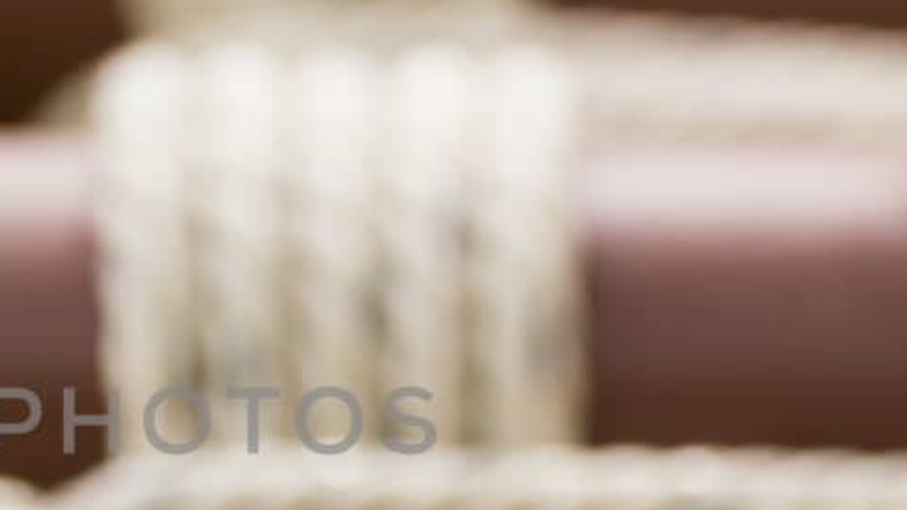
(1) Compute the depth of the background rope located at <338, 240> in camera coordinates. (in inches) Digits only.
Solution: 19.9
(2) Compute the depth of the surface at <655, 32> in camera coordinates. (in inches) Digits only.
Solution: 21.6
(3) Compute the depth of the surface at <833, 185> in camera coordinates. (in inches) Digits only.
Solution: 20.1
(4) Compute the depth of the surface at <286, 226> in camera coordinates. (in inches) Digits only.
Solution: 19.9
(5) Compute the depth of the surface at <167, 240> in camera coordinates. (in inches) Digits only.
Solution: 19.9
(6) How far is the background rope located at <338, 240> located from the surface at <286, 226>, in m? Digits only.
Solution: 0.006
